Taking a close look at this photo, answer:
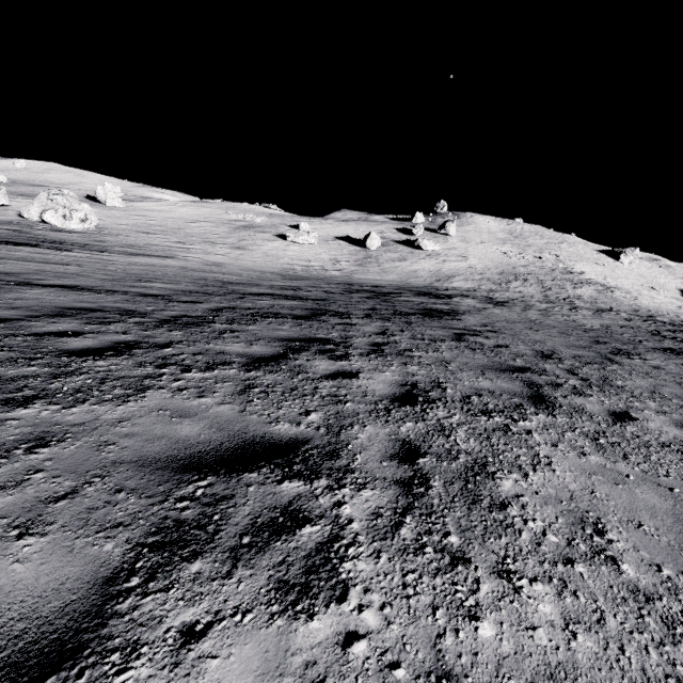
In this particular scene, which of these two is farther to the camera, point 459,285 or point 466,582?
point 459,285

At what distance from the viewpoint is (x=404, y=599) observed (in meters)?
1.78

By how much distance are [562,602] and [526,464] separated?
4.85 ft

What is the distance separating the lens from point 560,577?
2.05m

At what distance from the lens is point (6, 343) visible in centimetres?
432

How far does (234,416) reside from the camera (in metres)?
3.32

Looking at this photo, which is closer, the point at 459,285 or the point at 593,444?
the point at 593,444

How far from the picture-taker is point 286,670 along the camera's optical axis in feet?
4.61

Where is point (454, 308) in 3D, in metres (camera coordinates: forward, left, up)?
(16.52, -5.44, 1.57)

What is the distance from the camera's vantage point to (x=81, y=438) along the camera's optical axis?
8.67 feet

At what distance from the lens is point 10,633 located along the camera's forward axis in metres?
1.37

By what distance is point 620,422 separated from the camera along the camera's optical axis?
4.75 m

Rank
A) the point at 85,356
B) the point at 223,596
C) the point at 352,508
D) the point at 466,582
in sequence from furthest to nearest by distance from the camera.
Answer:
the point at 85,356
the point at 352,508
the point at 466,582
the point at 223,596

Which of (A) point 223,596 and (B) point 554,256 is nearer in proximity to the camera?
(A) point 223,596

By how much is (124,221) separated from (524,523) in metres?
42.0

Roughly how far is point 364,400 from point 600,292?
39.6 metres

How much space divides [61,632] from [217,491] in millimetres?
968

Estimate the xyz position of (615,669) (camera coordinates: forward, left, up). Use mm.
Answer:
(1599, -1281, -1536)

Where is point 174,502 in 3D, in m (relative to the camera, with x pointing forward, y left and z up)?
(2.15, 1.05, -1.01)

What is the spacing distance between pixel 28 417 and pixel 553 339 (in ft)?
41.8

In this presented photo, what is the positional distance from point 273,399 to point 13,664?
2.65 m

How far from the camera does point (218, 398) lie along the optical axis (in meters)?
3.65

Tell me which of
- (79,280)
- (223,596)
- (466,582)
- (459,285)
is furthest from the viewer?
(459,285)
